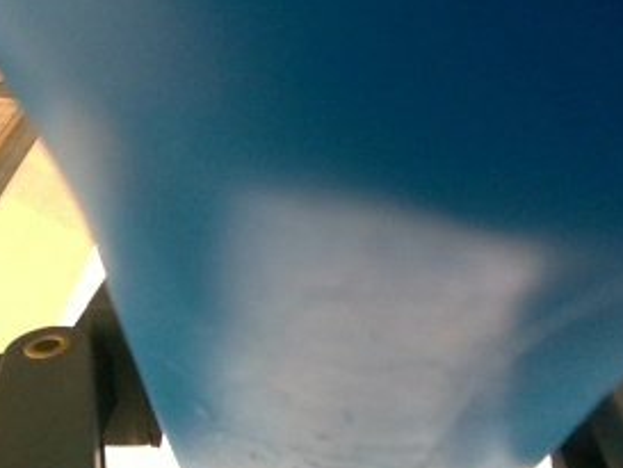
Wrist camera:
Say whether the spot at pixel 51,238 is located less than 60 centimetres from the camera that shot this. No.
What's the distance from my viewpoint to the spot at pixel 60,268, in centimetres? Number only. 119.1
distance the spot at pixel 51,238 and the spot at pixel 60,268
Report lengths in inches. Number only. 4.5
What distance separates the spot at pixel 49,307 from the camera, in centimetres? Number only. 111.4
